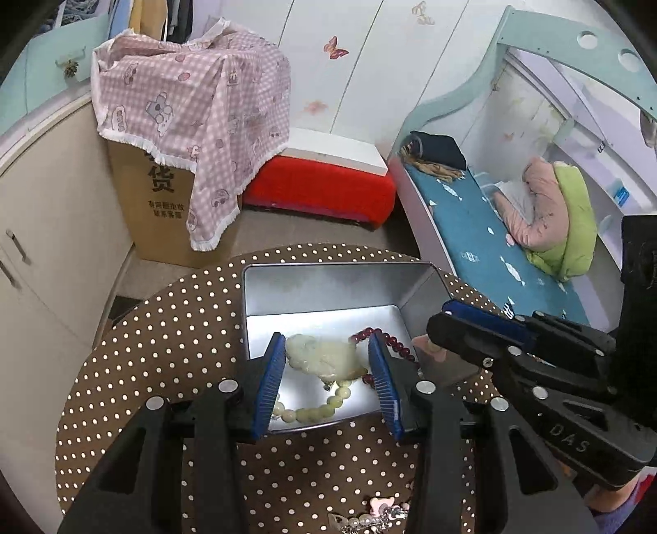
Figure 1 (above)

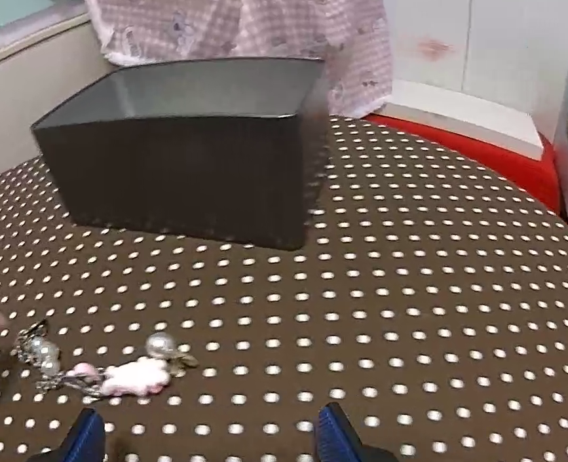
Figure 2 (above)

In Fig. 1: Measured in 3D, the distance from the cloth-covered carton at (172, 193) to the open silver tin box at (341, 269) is 80.6 centimetres.
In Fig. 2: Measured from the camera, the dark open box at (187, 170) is 18.1 centimetres away.
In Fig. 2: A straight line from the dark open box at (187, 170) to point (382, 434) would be 13.7 centimetres long.
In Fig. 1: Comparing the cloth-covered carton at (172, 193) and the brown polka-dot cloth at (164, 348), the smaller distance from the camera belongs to the brown polka-dot cloth.
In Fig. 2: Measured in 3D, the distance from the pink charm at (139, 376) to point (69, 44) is 98.6 centimetres.
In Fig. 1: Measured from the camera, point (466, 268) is 80.5 centimetres away.
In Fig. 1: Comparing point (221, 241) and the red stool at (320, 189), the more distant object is the red stool at (320, 189).
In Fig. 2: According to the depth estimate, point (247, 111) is 16.1 centimetres from the camera.
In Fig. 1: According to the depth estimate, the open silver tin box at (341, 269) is 16.5 centimetres from the camera.
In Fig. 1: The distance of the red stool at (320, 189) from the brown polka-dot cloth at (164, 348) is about 114.6 centimetres.
